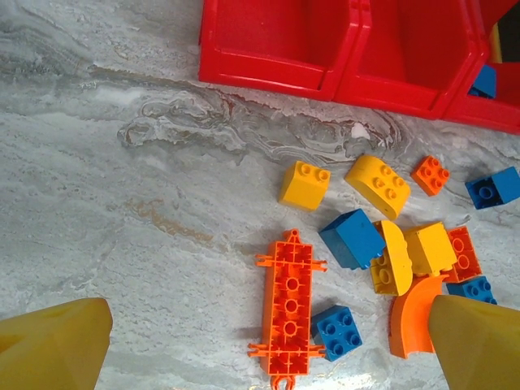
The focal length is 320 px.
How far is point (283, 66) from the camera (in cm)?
26.2
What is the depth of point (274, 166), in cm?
28.8
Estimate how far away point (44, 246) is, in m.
0.222
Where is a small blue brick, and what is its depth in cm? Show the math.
Position in the image: (351, 237)
Edges: (334, 256), (374, 226)
Span in the image = √((374 - 334)² + (256 - 226)²) = 50 px
Actual span ≈ 4.3 cm
Depth = focal length · actual span / span in the image = 320 · 4.3 / 50 = 27.5 cm
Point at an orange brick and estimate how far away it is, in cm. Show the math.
Position in the image: (428, 174)
Edges: (420, 164), (442, 186)
Span in the image = √((442 - 420)² + (186 - 164)²) = 31 px
Actual span ≈ 3.2 cm
Depth = focal length · actual span / span in the image = 320 · 3.2 / 31 = 33.0 cm
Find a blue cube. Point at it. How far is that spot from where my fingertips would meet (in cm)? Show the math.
Where the fingertips would meet: pixel (268, 315), depth ≈ 9.3 cm
Blue cube: pixel (499, 188), depth ≈ 32.0 cm
Ahead = object depth - fingertip depth = 32.0 - 9.3 = 22.7 cm
Right of the fingertips ≈ 23.8 cm
Down from the fingertips ≈ -4.2 cm
Total distance = √(ahead² + right² + down²) = √(22.7² + 23.8² + (-4.2)²) = 33.2 cm
